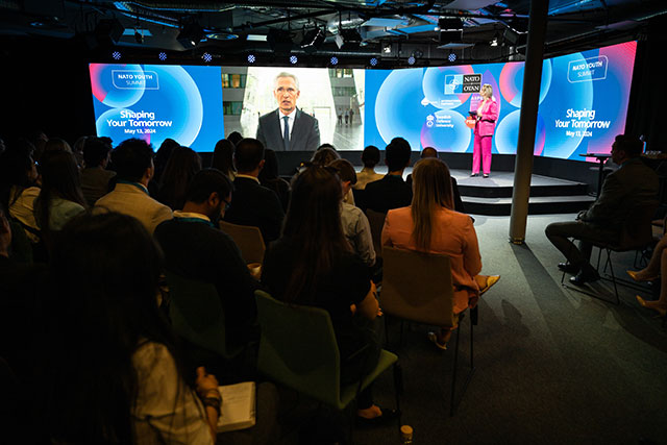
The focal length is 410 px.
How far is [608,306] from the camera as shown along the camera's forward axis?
3621mm

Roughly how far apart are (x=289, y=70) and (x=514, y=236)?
648 centimetres

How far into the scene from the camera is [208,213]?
1988 mm

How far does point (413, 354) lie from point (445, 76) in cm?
873

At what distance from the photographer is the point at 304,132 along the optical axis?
9.72 meters

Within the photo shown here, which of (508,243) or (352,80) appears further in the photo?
(352,80)

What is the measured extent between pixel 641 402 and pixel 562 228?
2023mm

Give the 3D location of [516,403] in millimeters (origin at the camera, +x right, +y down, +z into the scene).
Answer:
(1085, 1076, 2406)

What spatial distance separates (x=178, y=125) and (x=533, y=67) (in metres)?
7.27

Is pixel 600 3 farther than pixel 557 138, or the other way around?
pixel 557 138

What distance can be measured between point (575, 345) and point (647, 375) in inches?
17.9

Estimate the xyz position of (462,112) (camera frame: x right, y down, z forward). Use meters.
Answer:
(3.16, -2.71, 9.96)

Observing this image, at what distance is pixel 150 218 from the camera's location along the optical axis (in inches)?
98.5

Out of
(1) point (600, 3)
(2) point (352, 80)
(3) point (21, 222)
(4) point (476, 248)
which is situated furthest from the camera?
(2) point (352, 80)

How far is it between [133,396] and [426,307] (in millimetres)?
1686

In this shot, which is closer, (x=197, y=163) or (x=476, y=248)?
(x=476, y=248)

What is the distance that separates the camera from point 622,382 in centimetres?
259

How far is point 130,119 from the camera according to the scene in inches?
352

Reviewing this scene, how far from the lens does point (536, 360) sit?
285cm

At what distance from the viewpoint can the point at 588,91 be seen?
7871 millimetres

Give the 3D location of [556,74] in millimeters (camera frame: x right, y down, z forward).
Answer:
(4752, -3161, 8664)

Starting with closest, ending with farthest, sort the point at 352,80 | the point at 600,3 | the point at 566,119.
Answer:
the point at 600,3 → the point at 566,119 → the point at 352,80

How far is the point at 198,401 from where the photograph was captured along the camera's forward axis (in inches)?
42.6
